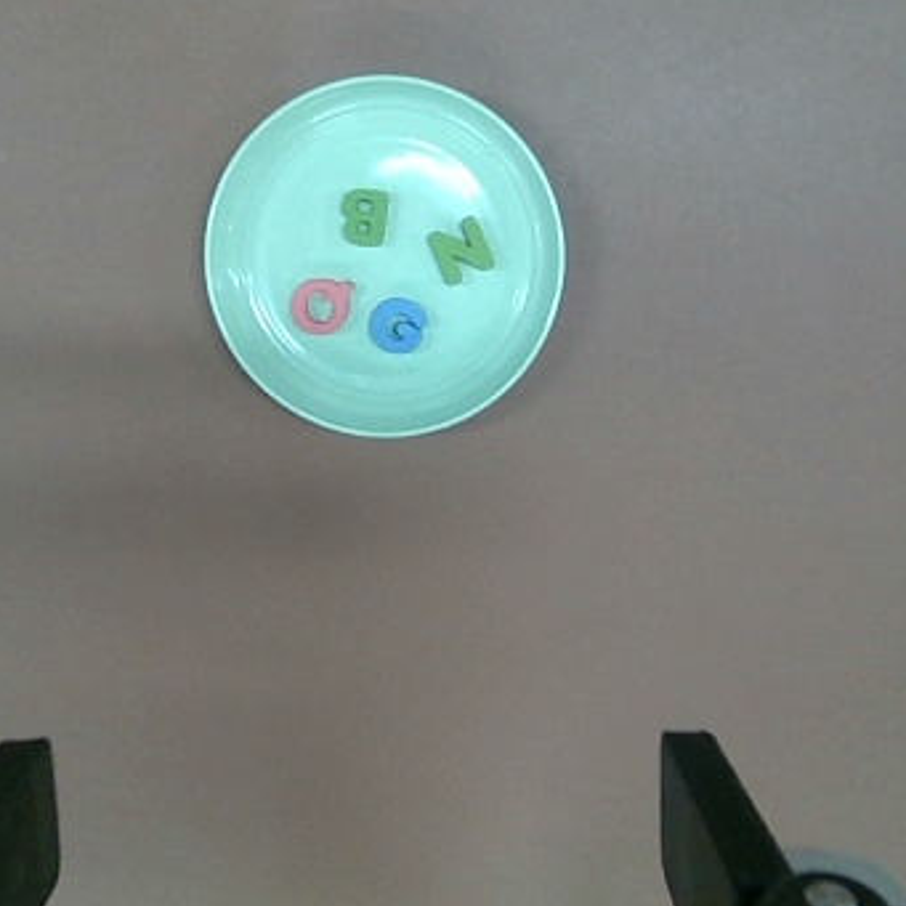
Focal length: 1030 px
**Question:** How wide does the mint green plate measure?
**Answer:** 19.8 cm

